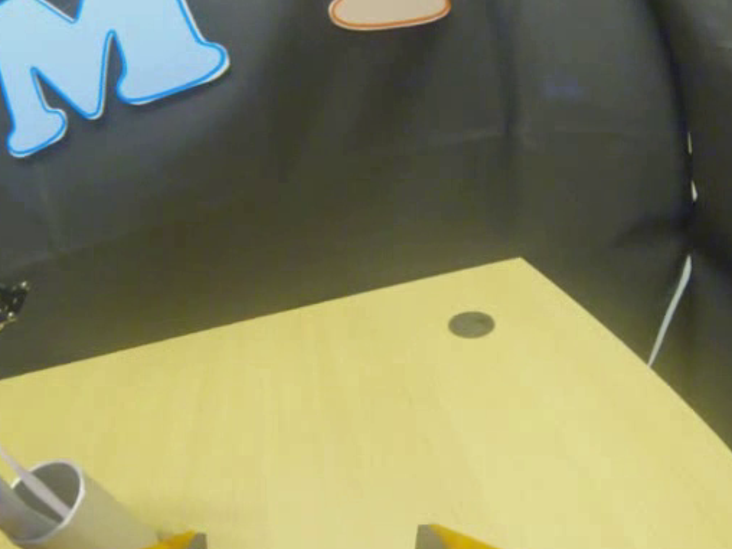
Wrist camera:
- Range to the surface at (677, 358)? I need it in inches. Answer in JSON.
- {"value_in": 22.7}
- How long would a straight line from the surface at (677, 358) to the surface at (180, 79) be? I need it in inches. Answer in JSON.
- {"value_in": 31.5}
- Which sits closer to the camera, the surface at (497, 310) or the surface at (130, 422), in this frame? Answer in JSON.
- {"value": "surface at (130, 422)"}
- is the camera less than 8.6in away from the surface at (427, 12)
Answer in JSON.
- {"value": false}
